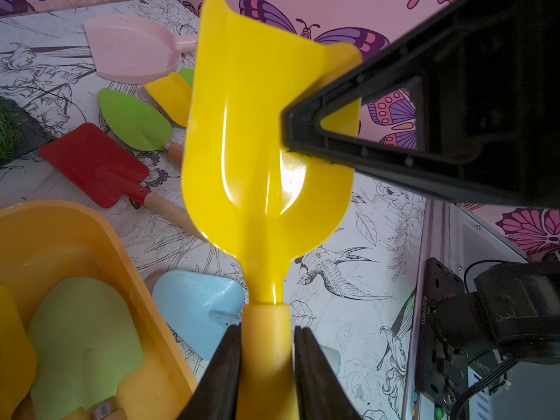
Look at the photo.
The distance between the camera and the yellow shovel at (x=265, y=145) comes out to 93 mm.
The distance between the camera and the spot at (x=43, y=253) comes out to 195 mm.
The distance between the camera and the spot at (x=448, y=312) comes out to 325 mm.
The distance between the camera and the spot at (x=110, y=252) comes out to 187 mm.
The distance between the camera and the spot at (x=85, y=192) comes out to 236 mm.
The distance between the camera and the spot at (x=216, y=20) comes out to 82 mm.
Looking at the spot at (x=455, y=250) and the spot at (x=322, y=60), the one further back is the spot at (x=455, y=250).
